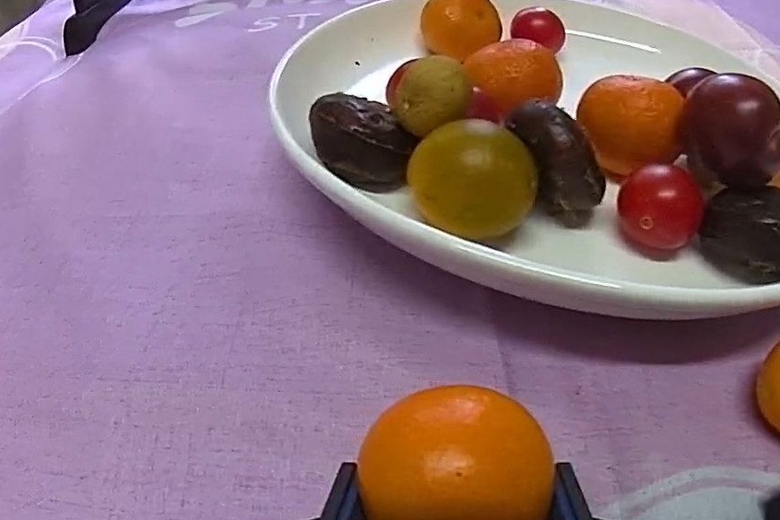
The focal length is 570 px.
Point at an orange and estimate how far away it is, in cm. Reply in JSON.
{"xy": [454, 464], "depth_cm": 9.9}
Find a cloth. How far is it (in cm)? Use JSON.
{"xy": [80, 343], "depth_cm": 15.6}
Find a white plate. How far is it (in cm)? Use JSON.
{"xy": [341, 43], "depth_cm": 24.4}
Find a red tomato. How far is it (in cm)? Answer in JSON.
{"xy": [658, 206], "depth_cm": 17.1}
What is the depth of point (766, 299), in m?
0.138
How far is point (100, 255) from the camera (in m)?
0.179
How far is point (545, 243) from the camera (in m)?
0.186
